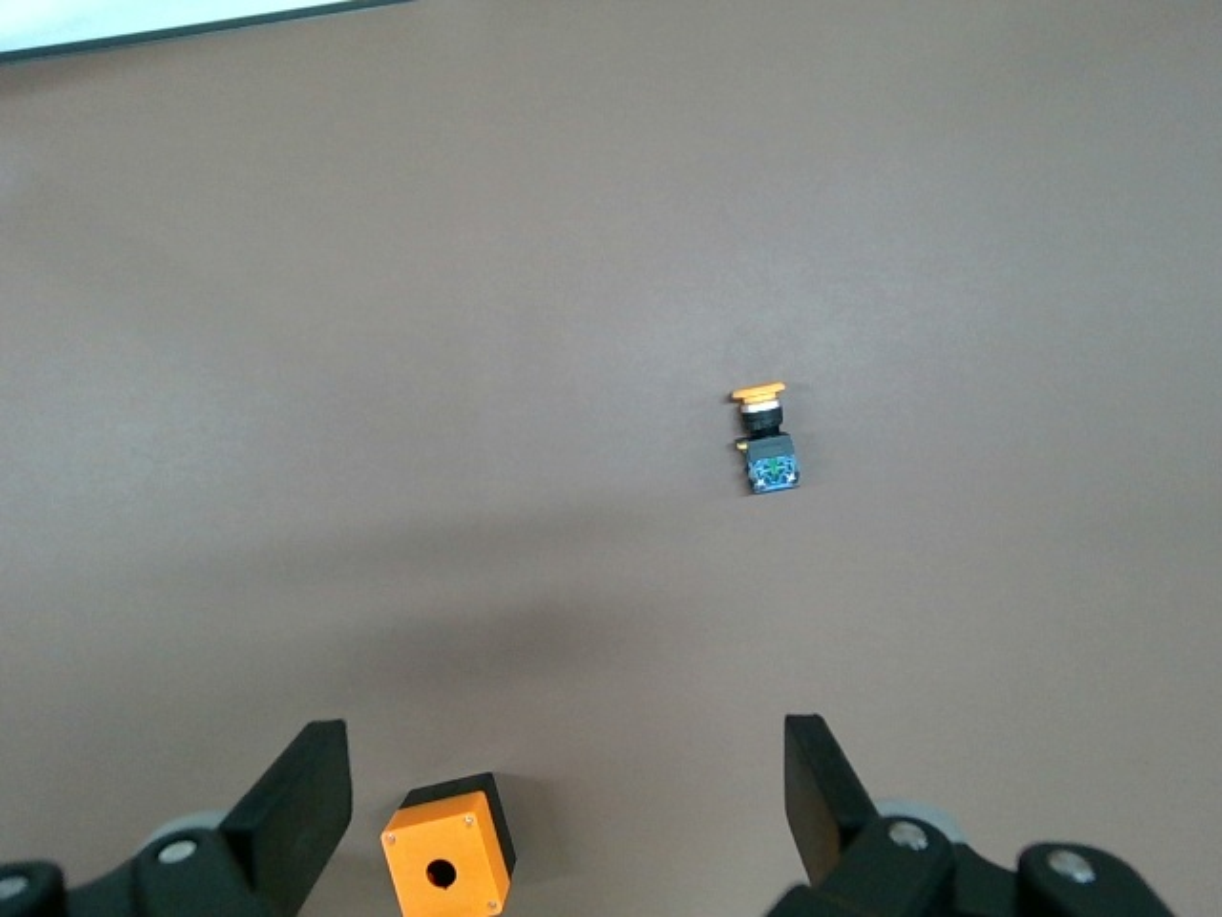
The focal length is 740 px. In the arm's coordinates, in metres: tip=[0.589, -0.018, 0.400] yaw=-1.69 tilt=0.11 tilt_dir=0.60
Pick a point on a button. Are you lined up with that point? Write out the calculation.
Button: pixel (768, 446)
Going straight down, the gripper lands at: (633, 519)
Gap right in the picture ≈ 0.099 m
Gap up in the picture ≈ 0.056 m
Picture right, in the arm's axes = (cos(yaw), sin(yaw)) = (cos(-1.69), sin(-1.69)) = (-0.119, -0.993)
Picture up, in the arm's axes = (-sin(yaw), cos(yaw)) = (0.993, -0.119)
Move = gap right × picture right + gap up × picture up = 0.099 × (-0.119, -0.993) + 0.056 × (0.993, -0.119) = (0.044, -0.105) m
Goal = tip + move = (0.589, -0.018) + (0.044, -0.105) = (0.633, -0.123) m
Length of the move = √(0.044² + (-0.105)²) = 0.114 m
Lined up (within 0.02 m)? 0.114 ≥ 0.02, so no
